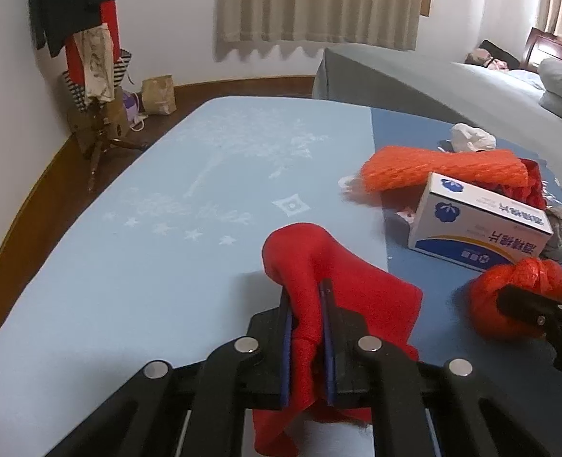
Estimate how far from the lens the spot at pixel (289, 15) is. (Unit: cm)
158.6 cm

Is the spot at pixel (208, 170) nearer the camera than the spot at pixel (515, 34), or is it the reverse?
The spot at pixel (208, 170)

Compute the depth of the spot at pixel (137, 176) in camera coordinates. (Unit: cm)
27.9 cm

